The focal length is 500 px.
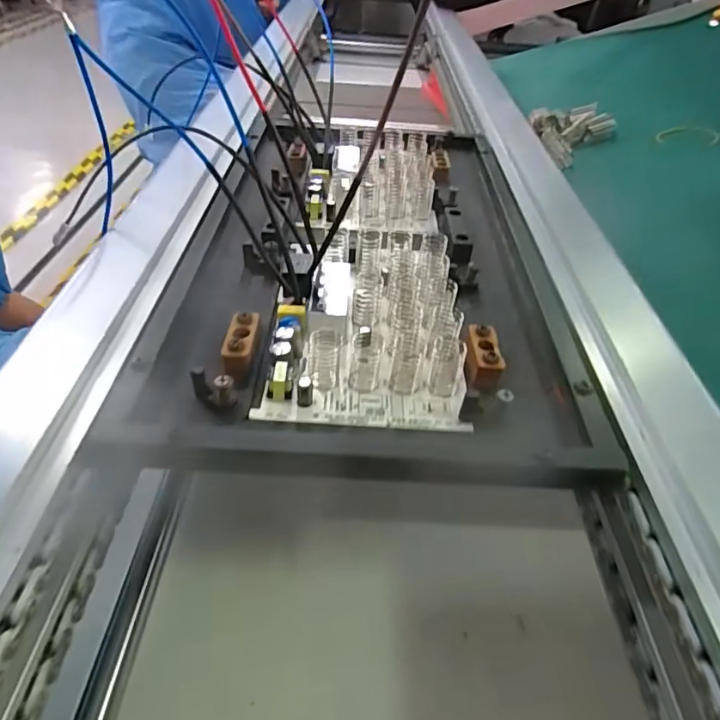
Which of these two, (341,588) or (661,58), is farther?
(661,58)

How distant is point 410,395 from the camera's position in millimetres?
214

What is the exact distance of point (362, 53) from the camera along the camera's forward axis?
105.0cm

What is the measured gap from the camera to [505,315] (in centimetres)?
25.9

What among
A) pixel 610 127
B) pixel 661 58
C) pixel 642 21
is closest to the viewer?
pixel 610 127

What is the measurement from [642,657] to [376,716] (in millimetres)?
120

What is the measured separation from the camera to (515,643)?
0.245m

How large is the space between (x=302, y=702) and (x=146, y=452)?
14.1 centimetres

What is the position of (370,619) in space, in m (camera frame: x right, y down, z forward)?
(0.005, 0.132, 0.253)

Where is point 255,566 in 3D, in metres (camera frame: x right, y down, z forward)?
(-0.054, 0.107, 0.258)

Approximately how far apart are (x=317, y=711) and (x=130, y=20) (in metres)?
1.336

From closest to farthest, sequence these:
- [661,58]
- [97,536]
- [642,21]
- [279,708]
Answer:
[97,536], [279,708], [661,58], [642,21]

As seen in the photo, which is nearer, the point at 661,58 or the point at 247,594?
the point at 247,594

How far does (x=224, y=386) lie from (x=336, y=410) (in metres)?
0.046

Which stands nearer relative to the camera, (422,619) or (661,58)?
(422,619)

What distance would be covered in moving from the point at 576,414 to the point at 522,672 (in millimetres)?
132

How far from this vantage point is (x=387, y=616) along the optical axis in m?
0.254

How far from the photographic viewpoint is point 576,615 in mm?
249

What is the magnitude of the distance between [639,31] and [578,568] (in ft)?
2.207

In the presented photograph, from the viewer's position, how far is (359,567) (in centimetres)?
26.6

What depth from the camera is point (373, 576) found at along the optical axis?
264 millimetres

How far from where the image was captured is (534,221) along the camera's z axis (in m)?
0.330

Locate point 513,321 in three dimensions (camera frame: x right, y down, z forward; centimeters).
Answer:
(7.9, -2.0, 25.6)
